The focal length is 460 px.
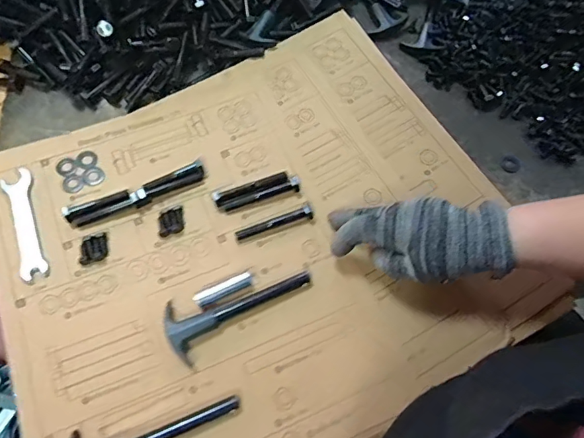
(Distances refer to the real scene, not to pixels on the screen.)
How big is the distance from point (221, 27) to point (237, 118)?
0.412 ft

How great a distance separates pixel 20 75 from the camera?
0.516 m

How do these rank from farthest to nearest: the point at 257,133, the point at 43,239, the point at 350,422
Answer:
the point at 257,133
the point at 43,239
the point at 350,422

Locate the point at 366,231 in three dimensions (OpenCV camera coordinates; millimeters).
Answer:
(60, 10, 373)

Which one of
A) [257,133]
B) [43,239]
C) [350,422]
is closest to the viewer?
[350,422]

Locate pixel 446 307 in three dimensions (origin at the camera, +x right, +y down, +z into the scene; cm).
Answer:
(13.7, 7.9, 41.1)

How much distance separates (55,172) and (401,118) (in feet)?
1.153

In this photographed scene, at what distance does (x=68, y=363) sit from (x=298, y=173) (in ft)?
0.868

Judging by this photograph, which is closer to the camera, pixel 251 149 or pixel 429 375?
pixel 429 375

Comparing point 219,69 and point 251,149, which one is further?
point 219,69

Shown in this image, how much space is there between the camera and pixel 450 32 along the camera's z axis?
1.767 ft

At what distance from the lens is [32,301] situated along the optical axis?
40.2 cm

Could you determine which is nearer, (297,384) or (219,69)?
(297,384)

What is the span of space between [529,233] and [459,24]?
310 mm

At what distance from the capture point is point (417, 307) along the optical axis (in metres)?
0.411

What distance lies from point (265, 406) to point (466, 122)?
360 mm

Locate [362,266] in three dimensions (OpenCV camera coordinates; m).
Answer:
(0.065, 0.043, 0.423)

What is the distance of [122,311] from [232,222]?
4.87 inches

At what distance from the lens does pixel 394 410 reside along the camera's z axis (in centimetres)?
37.6

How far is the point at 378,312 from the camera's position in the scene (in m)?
0.411

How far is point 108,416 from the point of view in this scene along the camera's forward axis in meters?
0.369

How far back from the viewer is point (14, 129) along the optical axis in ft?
1.643

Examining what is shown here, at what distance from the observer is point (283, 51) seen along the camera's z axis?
0.521 m
